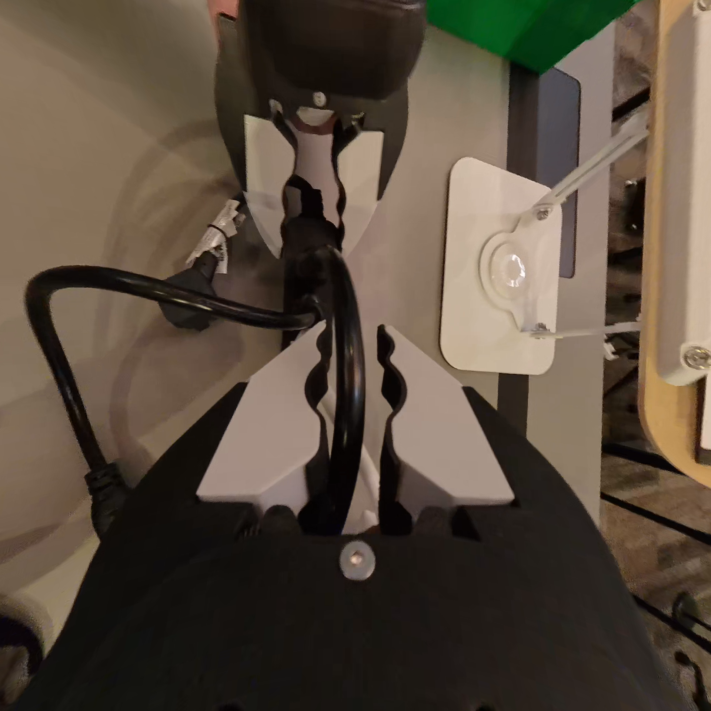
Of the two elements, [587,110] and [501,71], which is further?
[587,110]

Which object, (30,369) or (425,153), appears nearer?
(30,369)

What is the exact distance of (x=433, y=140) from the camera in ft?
1.012

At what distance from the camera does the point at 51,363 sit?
6.54 inches

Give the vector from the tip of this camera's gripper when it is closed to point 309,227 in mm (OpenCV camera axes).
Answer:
(-34, -77, 61)

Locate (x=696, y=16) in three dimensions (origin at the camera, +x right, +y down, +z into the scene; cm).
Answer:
(18.3, -18.2, 16.0)

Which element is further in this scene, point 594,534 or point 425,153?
point 425,153

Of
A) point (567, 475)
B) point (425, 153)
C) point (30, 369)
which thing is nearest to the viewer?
point (30, 369)

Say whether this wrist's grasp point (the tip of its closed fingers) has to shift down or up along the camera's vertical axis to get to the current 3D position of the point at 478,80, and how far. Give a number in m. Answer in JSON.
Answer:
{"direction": "up", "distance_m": 0.287}

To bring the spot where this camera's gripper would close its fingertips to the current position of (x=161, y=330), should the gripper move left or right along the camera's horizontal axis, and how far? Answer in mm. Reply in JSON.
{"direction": "left", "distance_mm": 147}

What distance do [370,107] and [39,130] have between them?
0.223 meters

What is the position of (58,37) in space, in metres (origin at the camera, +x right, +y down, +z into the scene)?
(-0.201, -0.215, 0.202)

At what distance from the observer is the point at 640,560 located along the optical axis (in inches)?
69.83

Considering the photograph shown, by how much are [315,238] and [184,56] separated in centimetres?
17.8

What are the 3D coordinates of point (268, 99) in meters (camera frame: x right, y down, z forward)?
(-0.044, -0.128, 0.149)

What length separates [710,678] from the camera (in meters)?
2.056

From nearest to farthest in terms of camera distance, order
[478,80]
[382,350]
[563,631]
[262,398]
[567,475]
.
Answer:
[563,631]
[262,398]
[382,350]
[478,80]
[567,475]

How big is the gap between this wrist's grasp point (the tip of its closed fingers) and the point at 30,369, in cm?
22.3

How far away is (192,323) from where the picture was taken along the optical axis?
0.654 feet

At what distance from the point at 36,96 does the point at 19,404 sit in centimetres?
20.5

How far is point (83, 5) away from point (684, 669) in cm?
370.3

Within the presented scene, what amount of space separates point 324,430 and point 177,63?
0.310 meters

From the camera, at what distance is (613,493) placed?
5.513ft

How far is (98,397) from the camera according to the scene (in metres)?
0.211

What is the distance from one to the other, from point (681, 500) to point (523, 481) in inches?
114.78

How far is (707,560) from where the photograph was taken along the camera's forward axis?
203.4 cm

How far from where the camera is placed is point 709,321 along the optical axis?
0.155 metres
